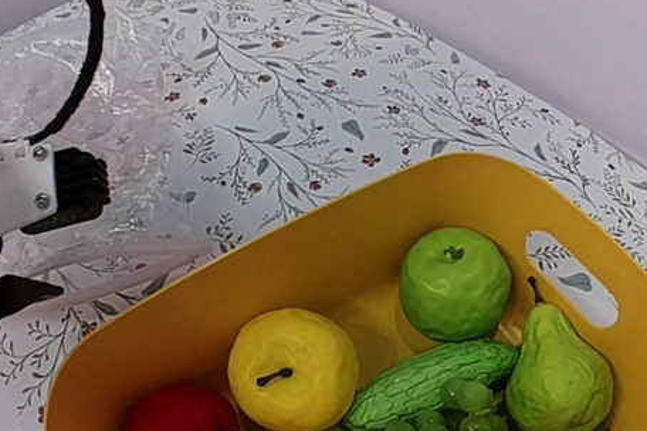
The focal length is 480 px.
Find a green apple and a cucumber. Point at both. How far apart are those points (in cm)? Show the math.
Green apple: at (454, 277), depth ≈ 29.4 cm
Cucumber: at (405, 390), depth ≈ 27.2 cm
Gap across the image ≈ 7.2 cm
Depth gap = 29.4 - 27.2 = 2.2 cm
Distance = √(gap across the image² + depth gap²) = √(7.2² + 2.2²) = 7.5 cm
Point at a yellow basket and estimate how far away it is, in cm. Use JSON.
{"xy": [328, 262], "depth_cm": 29.0}
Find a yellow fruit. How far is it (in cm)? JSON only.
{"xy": [294, 362], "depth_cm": 24.8}
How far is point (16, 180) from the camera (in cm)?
18.3
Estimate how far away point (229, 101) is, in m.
0.487
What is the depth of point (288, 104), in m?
0.491
